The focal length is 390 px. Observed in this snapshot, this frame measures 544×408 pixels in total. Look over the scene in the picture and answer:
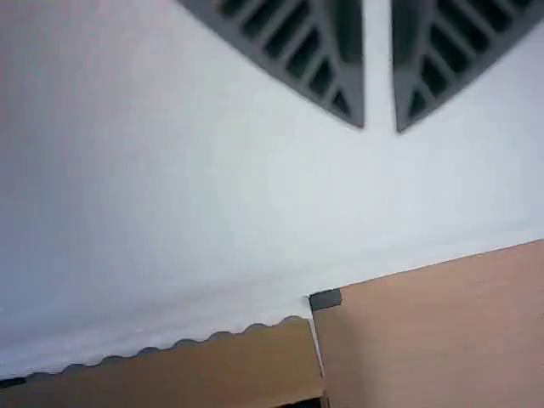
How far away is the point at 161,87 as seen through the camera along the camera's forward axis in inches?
7.53

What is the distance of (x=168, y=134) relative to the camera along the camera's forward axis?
0.194m

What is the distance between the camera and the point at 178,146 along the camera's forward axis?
0.638 feet

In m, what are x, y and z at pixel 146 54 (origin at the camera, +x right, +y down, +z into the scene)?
(-0.057, -0.070, 0.189)

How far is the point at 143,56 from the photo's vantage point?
0.622 feet

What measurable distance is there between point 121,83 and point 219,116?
0.164 ft

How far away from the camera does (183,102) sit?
192mm

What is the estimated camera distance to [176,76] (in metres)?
0.190

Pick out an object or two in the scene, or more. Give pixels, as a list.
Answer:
- white sheet (171,170)
- cardboard box (171,374)

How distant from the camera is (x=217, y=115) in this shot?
0.632 feet

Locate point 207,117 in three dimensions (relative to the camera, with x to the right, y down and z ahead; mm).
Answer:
(-27, -41, 193)

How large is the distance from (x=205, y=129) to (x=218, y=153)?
0.013m

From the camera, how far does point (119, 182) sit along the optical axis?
7.65 inches

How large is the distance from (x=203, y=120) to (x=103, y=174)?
57 mm
